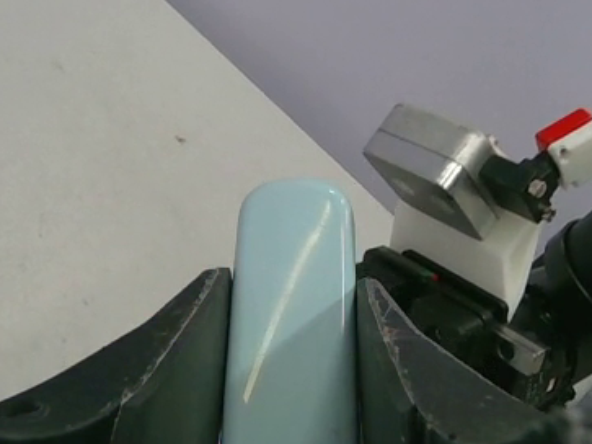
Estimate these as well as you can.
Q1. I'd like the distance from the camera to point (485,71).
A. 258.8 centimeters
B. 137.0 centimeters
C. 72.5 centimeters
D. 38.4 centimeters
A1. C

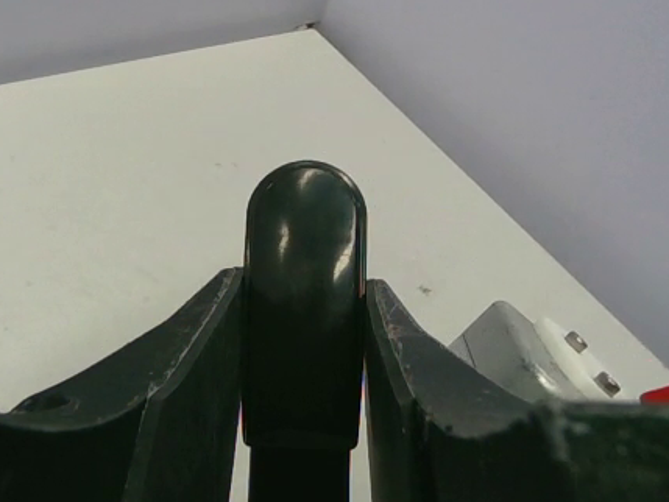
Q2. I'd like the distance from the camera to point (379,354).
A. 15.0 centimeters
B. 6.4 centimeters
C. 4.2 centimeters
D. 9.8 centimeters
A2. D

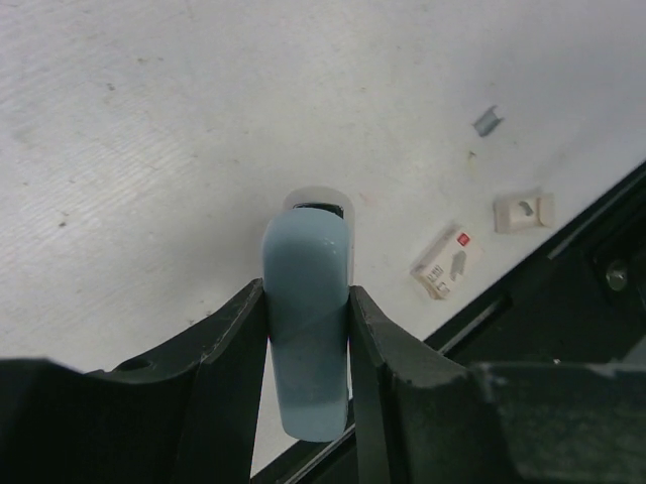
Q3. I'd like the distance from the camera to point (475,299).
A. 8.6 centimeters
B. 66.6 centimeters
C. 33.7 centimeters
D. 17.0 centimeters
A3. C

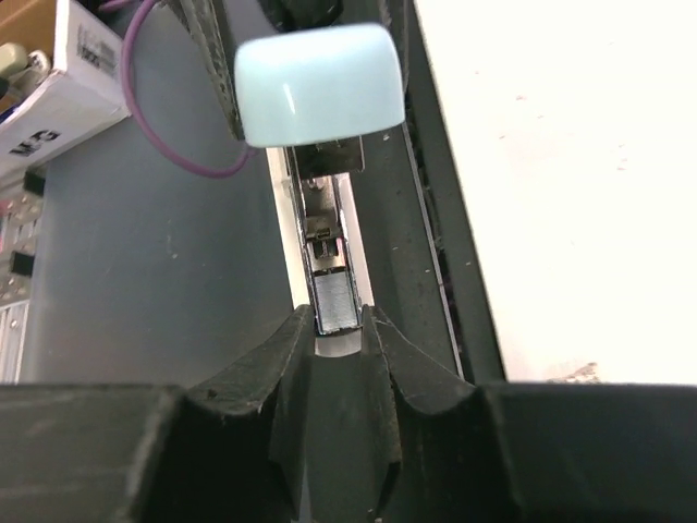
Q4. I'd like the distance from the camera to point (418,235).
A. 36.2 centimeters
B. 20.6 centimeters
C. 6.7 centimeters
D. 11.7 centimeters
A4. A

